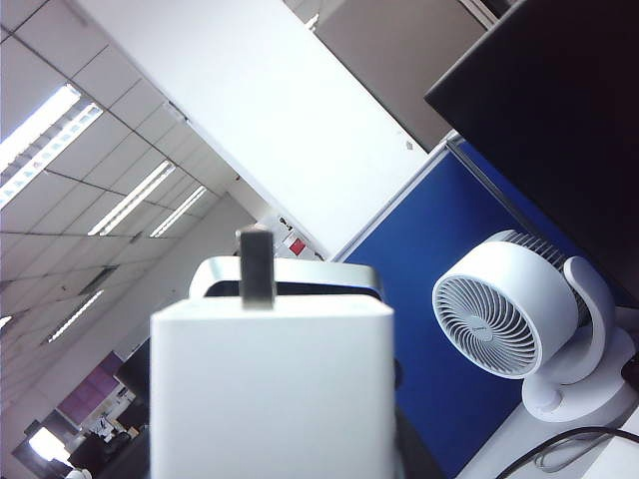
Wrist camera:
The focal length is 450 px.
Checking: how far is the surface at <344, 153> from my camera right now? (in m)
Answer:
1.668
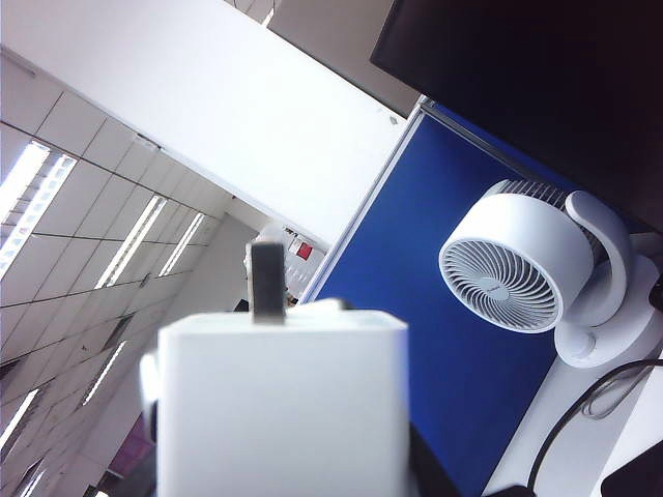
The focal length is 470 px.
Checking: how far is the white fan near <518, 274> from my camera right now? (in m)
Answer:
0.618
